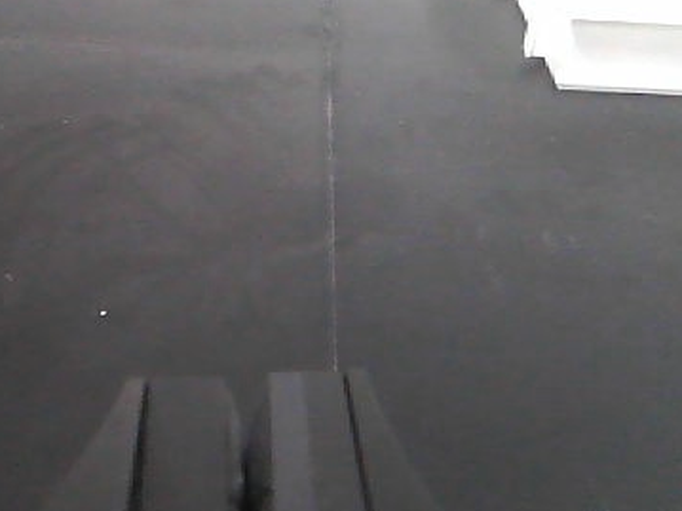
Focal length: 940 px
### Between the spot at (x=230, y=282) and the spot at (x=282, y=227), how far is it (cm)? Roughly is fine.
5 centimeters

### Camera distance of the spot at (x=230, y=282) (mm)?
396 millimeters

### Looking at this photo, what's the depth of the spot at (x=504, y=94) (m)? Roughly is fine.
0.57 meters

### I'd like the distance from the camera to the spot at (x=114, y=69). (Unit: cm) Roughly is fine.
56 centimeters

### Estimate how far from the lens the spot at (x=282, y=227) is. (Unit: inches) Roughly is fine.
17 inches

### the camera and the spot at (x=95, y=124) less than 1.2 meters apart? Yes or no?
yes

